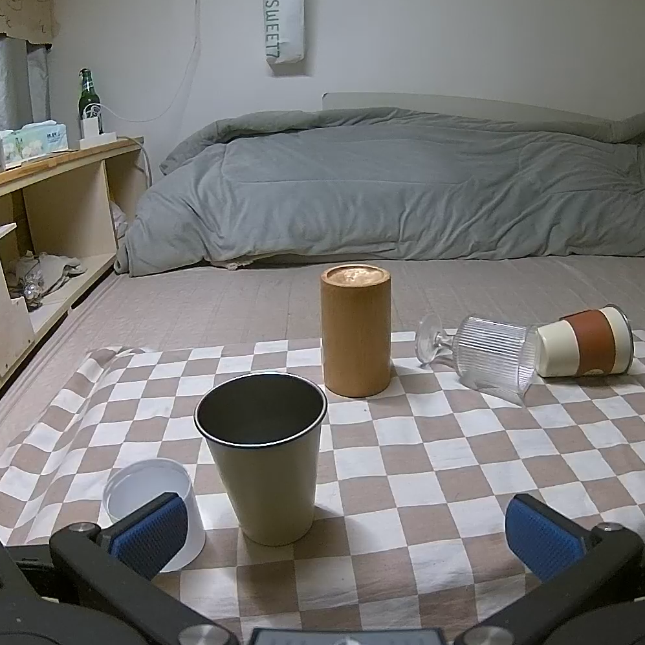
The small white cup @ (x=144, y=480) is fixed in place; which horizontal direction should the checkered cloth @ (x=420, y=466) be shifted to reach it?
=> left
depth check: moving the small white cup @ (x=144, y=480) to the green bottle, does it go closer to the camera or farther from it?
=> farther
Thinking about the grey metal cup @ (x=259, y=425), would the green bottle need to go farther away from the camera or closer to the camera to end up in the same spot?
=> closer
